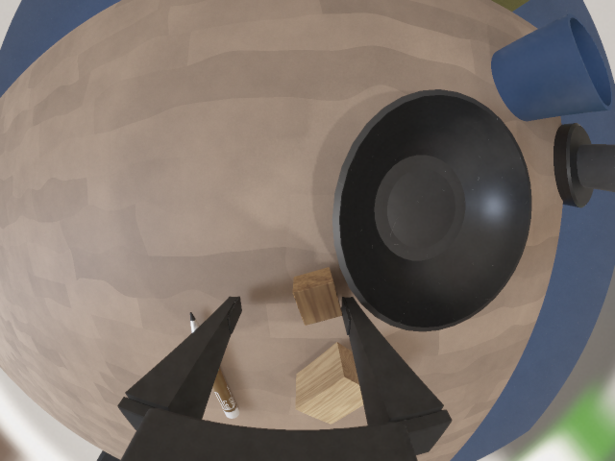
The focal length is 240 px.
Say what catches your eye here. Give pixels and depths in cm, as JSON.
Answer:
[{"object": "marker", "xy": [220, 385], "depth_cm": 16.1}, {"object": "block", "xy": [316, 296], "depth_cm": 13.1}, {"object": "bowl", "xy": [431, 210], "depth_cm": 14.2}]

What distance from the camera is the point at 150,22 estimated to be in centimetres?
10.9

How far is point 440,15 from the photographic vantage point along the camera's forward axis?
113mm

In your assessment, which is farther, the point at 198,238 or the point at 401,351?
the point at 401,351

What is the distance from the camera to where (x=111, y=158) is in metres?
0.13

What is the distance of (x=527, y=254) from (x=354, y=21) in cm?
24.3

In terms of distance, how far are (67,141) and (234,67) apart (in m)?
0.17

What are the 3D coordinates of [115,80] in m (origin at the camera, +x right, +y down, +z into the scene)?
(-0.152, -0.119, 0.119)

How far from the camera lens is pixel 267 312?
0.16 metres

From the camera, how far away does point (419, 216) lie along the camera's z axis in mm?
143

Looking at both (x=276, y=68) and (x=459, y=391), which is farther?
(x=459, y=391)

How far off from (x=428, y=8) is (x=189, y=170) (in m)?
0.22

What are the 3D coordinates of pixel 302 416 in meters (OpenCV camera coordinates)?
(-0.005, 0.183, 0.186)

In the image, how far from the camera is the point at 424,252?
148mm

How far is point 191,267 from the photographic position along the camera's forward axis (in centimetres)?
15.1

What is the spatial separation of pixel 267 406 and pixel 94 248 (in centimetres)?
21.3

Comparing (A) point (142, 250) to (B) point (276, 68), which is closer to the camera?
(B) point (276, 68)

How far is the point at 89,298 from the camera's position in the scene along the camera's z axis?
0.16 m
